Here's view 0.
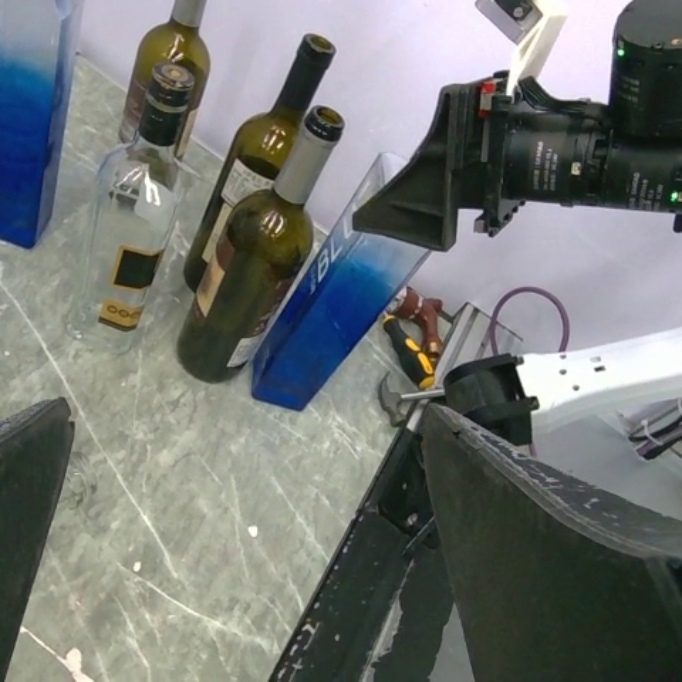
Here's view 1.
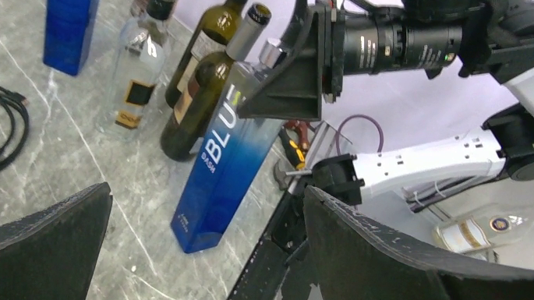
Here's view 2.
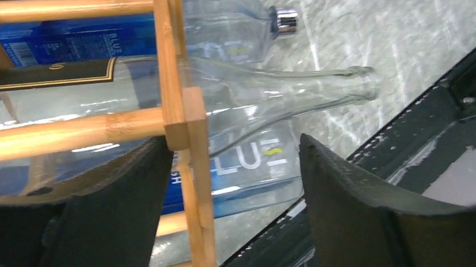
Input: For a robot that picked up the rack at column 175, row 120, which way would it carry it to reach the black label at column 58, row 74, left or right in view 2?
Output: left
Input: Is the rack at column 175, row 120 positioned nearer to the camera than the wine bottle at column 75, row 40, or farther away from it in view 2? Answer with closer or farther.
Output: closer
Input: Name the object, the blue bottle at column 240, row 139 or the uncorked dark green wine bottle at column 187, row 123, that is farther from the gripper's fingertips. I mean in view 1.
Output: the uncorked dark green wine bottle
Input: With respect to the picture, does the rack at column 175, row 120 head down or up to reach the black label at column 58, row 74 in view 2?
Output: up
